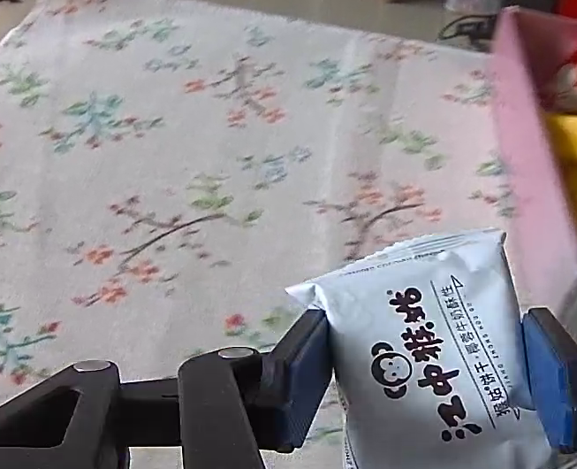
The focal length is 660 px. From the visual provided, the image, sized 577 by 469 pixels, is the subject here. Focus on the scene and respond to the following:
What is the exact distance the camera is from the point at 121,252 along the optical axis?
0.250 metres

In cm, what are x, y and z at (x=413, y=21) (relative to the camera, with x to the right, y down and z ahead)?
(20.8, -36.3, 107.4)

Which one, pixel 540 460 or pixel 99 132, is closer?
pixel 540 460

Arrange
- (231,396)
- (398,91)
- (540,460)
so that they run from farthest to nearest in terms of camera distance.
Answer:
(398,91) → (540,460) → (231,396)

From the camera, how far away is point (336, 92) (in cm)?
33.5

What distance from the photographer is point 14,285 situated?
233 mm

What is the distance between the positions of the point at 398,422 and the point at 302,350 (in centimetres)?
2.9

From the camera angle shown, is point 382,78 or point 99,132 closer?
point 99,132

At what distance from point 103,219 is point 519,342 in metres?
0.180

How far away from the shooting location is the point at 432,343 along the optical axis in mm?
136

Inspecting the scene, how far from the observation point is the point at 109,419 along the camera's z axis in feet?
0.290

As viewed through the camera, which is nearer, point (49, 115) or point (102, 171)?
point (102, 171)

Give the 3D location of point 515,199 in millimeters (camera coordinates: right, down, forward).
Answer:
(99, -15, 277)

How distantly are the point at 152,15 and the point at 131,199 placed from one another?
0.497 feet

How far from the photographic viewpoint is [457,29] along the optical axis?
982mm

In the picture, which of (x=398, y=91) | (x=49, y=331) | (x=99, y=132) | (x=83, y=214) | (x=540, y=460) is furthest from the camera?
(x=398, y=91)

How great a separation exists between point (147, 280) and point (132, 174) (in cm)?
5.8

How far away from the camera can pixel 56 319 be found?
22.6 cm

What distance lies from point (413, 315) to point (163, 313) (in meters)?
0.118

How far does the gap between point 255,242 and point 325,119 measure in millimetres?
87

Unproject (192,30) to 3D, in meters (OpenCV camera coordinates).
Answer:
(-0.058, -0.114, 0.364)

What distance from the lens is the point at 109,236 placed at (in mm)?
255

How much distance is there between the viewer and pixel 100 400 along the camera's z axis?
0.091 meters
